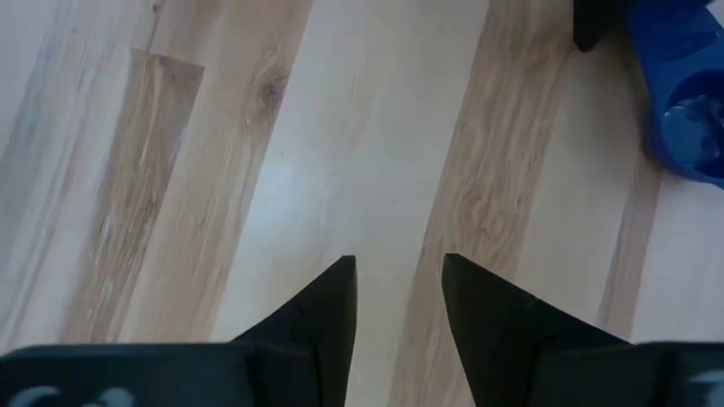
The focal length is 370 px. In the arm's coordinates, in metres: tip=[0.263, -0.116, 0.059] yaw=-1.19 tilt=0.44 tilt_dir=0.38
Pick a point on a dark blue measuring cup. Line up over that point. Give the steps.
Dark blue measuring cup: pixel (674, 28)
Going straight down, the gripper lands at: (386, 259)
Error right in the image ≈ 0.129 m
Error up in the image ≈ 0.104 m
Image right, in the arm's axes = (cos(yaw), sin(yaw)) = (cos(-1.19), sin(-1.19)) = (0.372, -0.928)
Image up, in the arm's axes = (-sin(yaw), cos(yaw)) = (0.928, 0.372)
Move = error right · image right + error up · image up = 0.129 · (0.372, -0.928) + 0.104 · (0.928, 0.372) = (0.145, -0.081) m
Target = tip + move = (0.263, -0.116) + (0.145, -0.081) = (0.408, -0.197) m
Distance to move = √(0.145² + (-0.081)²) = 0.166 m
Lined up before the move (within 0.02 m)? 0.166 ≥ 0.02, so no
